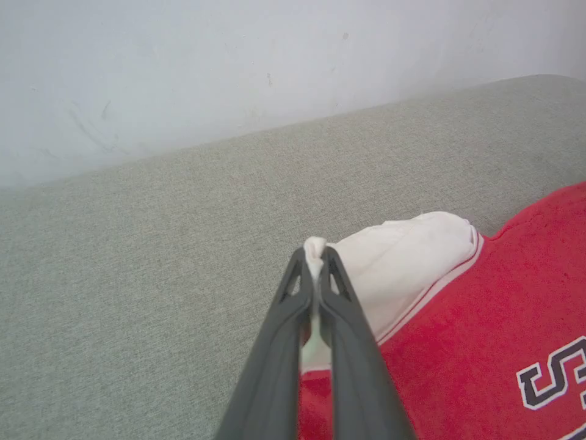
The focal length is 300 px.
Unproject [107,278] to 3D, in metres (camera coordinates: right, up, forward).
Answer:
(-0.141, -0.045, 0.243)

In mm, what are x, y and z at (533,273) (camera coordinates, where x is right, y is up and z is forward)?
(189, -43, 217)

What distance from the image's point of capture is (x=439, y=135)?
34.4cm

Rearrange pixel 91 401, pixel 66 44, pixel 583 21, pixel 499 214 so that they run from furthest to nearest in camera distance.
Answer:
pixel 583 21
pixel 66 44
pixel 499 214
pixel 91 401

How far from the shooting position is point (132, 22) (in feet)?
1.115

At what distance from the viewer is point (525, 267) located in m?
0.220

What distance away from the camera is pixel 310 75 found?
458mm

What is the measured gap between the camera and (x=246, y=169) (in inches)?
12.63

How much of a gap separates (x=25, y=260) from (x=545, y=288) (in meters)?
0.417

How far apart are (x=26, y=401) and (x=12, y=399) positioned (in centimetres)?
1.0

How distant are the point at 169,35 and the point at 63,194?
0.700 feet

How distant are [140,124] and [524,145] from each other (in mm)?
502

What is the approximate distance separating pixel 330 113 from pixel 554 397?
0.479 metres

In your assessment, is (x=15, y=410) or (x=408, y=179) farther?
(x=408, y=179)

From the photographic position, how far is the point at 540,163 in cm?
30.2

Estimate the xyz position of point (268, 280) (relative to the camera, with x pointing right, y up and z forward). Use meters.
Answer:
(-0.018, -0.045, 0.230)

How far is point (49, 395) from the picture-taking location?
191mm

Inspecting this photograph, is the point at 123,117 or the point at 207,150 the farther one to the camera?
the point at 123,117

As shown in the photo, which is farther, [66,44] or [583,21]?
[583,21]

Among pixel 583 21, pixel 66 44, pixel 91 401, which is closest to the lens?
pixel 91 401

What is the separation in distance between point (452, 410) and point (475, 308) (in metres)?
0.070

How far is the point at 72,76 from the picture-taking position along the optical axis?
0.363 m

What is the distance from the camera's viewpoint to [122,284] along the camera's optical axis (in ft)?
0.782
